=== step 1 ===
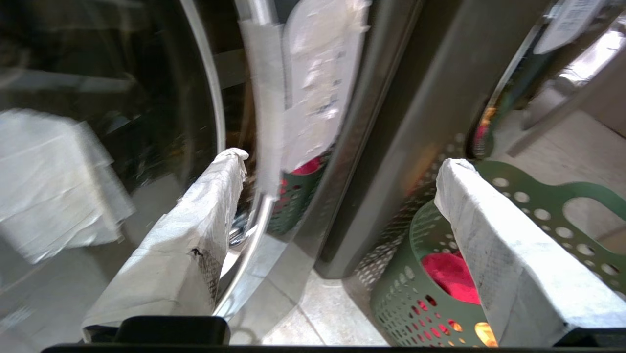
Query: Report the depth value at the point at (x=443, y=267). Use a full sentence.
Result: The point at (x=443, y=267) lies at roughly 0.593 m from the camera.
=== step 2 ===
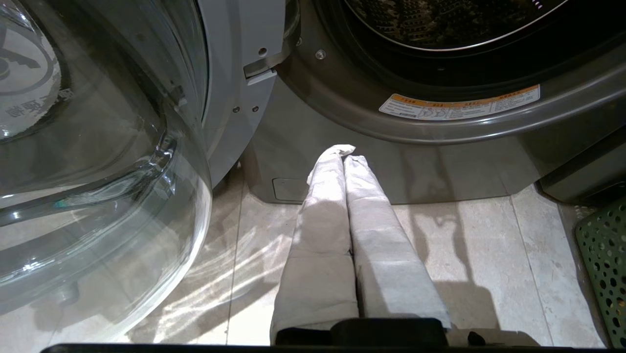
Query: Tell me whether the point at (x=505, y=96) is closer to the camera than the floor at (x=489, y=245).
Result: Yes.
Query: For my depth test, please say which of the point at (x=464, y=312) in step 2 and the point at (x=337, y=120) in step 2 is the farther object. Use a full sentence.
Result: Ranking the point at (x=464, y=312) in step 2 and the point at (x=337, y=120) in step 2 by depth, the farther comes out as the point at (x=464, y=312) in step 2.
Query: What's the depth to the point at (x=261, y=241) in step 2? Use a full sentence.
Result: The distance from the camera to the point at (x=261, y=241) in step 2 is 0.734 m.
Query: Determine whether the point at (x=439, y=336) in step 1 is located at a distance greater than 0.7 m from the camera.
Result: No.
